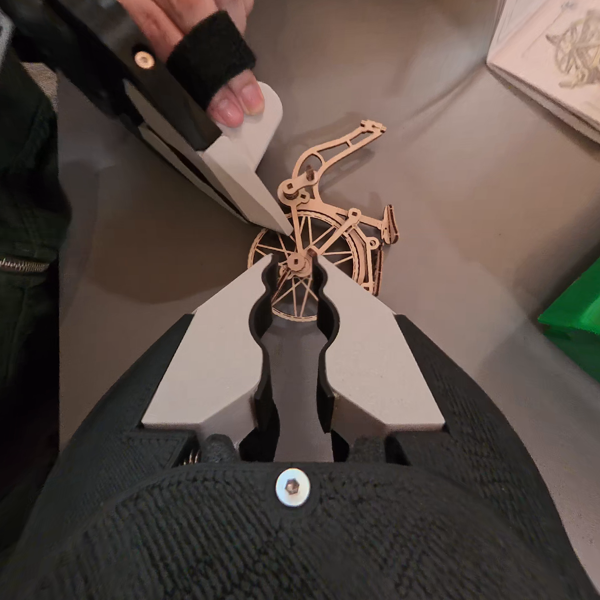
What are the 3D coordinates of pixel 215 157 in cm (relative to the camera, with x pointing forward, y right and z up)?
(13.1, -3.9, 6.7)

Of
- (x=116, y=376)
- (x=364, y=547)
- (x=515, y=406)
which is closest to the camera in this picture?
(x=364, y=547)

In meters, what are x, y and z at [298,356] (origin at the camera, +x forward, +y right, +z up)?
(0.186, -0.001, -0.034)

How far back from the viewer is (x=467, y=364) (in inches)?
6.84

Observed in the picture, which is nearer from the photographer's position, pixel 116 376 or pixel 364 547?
pixel 364 547

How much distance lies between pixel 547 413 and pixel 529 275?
7.6 cm

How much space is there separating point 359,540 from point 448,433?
0.03 m

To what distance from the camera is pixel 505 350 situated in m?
0.17

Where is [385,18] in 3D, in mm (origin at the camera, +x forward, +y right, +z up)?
(186, 57, 189)

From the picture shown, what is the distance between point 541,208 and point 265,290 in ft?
0.57

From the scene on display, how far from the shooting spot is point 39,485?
203 millimetres

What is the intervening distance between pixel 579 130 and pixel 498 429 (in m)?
0.21

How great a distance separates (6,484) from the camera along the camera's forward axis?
10.46 inches

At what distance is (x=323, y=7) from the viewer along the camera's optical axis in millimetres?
192

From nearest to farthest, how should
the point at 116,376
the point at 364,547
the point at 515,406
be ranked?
1. the point at 364,547
2. the point at 515,406
3. the point at 116,376

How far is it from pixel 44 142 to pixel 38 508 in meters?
0.27

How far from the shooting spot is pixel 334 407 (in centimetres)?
7.3

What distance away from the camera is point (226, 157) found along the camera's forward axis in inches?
5.29

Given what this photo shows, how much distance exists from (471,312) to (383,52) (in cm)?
17.7

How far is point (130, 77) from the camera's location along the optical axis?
4.31 inches

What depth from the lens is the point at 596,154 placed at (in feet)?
0.55

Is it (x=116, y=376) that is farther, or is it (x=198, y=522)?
(x=116, y=376)
